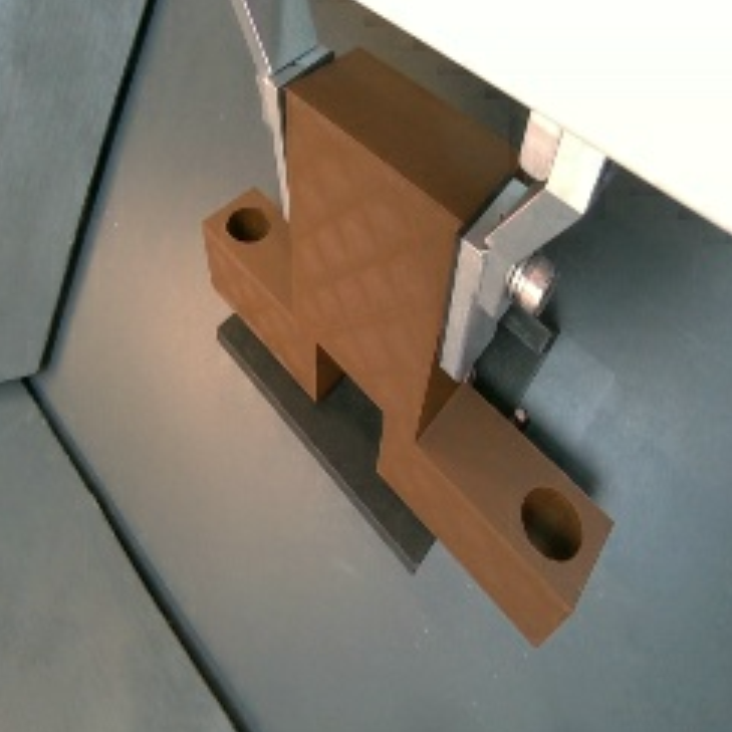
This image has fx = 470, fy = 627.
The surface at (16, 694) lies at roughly 0.26 m from the camera.
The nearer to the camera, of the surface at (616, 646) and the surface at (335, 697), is the surface at (616, 646).
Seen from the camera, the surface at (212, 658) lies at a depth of 0.28 m.
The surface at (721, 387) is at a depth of 0.17 m.
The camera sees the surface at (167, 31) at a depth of 0.27 m.
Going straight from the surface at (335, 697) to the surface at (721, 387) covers 0.20 m.
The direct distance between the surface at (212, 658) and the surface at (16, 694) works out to 0.11 m.
